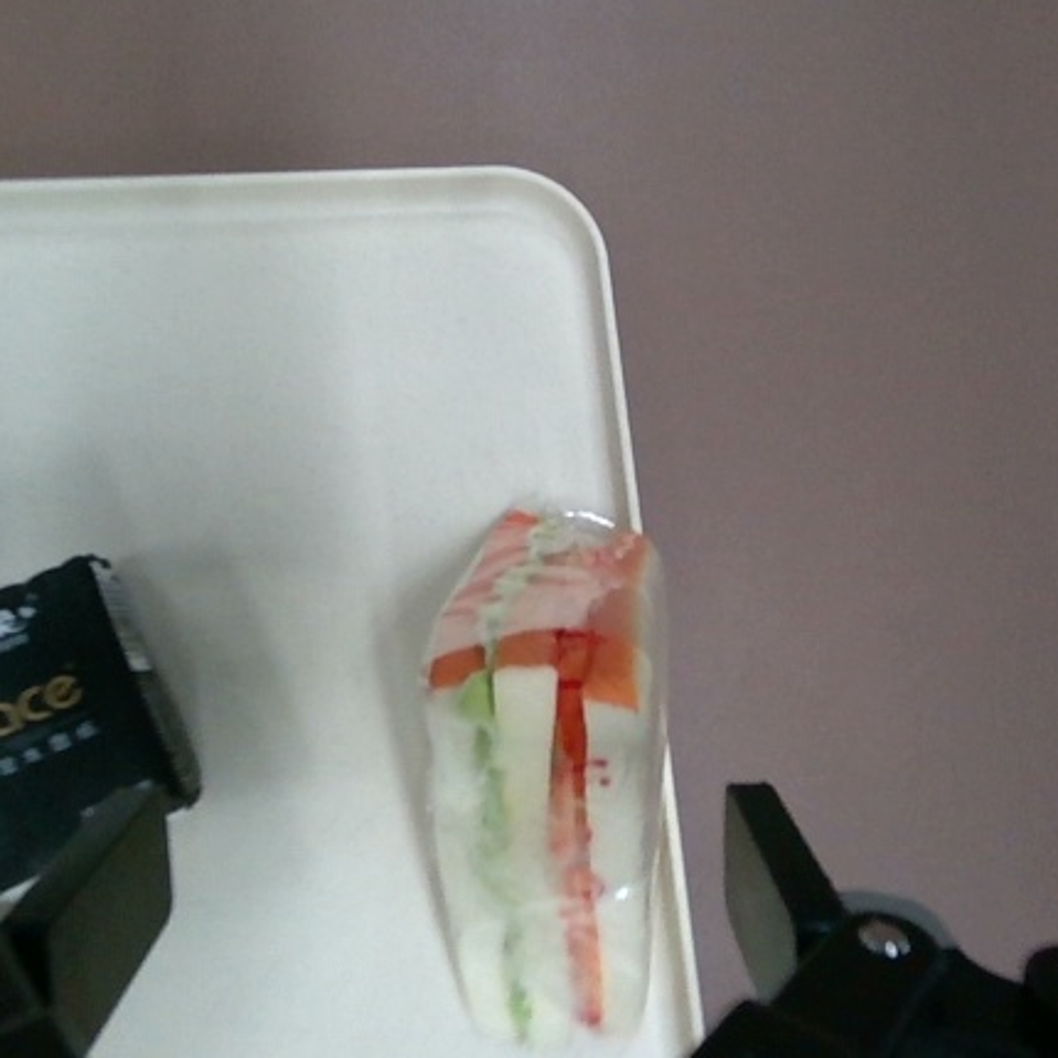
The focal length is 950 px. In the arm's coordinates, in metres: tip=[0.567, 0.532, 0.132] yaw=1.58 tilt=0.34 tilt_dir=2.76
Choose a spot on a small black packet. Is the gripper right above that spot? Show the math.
Small black packet: at (50, 714)
Going straight down, the gripper lands at: (438, 752)
Offset right in the image ~ -0.098 m
Offset up in the image ~ 0.009 m
Image right, in the arm's axes = (cos(yaw), sin(yaw)) = (cos(1.58), sin(1.58)) = (-0.009, 1.000)
Image up, in the arm's axes = (-sin(yaw), cos(yaw)) = (-1.000, -0.009)
Move = offset right * image right + offset up * image up = -0.098 * (-0.009, 1.000) + 0.009 * (-1.000, -0.009) = (-0.008, -0.098) m
Goal = tip + move = (0.567, 0.532) + (-0.008, -0.098) = (0.559, 0.434) m
Length of the move = sqrt((-0.008)**2 + (-0.098)**2) = 0.098 m
Lined up (within 0.02 m)? 0.098 >= 0.02, so no
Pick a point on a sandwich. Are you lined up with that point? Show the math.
Sandwich: at (544, 776)
Going straight down, the gripper lands at: (438, 752)
Offset right in the image ~ 0.024 m
Offset up in the image ~ -0.004 m
Image right, in the arm's axes = (cos(yaw), sin(yaw)) = (cos(1.58), sin(1.58)) = (-0.009, 1.000)
Image up, in the arm's axes = (-sin(yaw), cos(yaw)) = (-1.000, -0.009)
Move = offset right * image right + offset up * image up = 0.024 * (-0.009, 1.000) + (-0.004) * (-1.000, -0.009) = (0.004, 0.024) m
Goal = tip + move = (0.567, 0.532) + (0.004, 0.024) = (0.571, 0.556) m
Length of the move = sqrt(0.004**2 + 0.024**2) = 0.024 m
Lined up (within 0.02 m)? 0.024 >= 0.02, so no
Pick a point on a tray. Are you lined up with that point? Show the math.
Tray: at (210, 419)
Going straight down, the gripper lands at: (438, 752)
Offset right in the image ~ -0.067 m
Offset up in the image ~ 0.096 m
Image right, in the arm's axes = (cos(yaw), sin(yaw)) = (cos(1.58), sin(1.58)) = (-0.009, 1.000)
Image up, in the arm's axes = (-sin(yaw), cos(yaw)) = (-1.000, -0.009)
Move = offset right * image right + offset up * image up = -0.067 * (-0.009, 1.000) + 0.096 * (-1.000, -0.009) = (-0.095, -0.068) m
Goal = tip + move = (0.567, 0.532) + (-0.095, -0.068) = (0.472, 0.464) m
Length of the move = sqrt((-0.095)**2 + (-0.068)**2) = 0.117 m
Lined up (within 0.02 m)? 0.117 >= 0.02, so no
